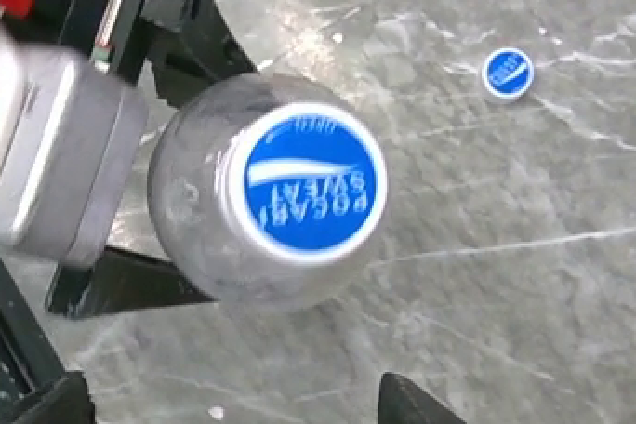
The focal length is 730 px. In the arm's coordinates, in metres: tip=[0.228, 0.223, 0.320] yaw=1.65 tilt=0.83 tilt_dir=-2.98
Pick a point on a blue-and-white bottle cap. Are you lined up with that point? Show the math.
Blue-and-white bottle cap: pixel (307, 173)
Spot straight below the gripper: (302, 305)
Offset right in the image ≈ 0.016 m
Offset up in the image ≈ 0.042 m
Image right, in the arm's axes = (cos(yaw), sin(yaw)) = (cos(1.65), sin(1.65)) = (-0.079, 0.997)
Image up, in the arm's axes = (-sin(yaw), cos(yaw)) = (-0.997, -0.079)
Move = offset right × image right + offset up × image up = 0.016 × (-0.079, 0.997) + 0.042 × (-0.997, -0.079) = (-0.043, 0.013) m
Target = tip + move = (0.228, 0.223) + (-0.043, 0.013) = (0.185, 0.236) m
Length of the move = √((-0.043)² + 0.013²) = 0.045 m
Lined up (within 0.02 m)? 0.045 ≥ 0.02, so no
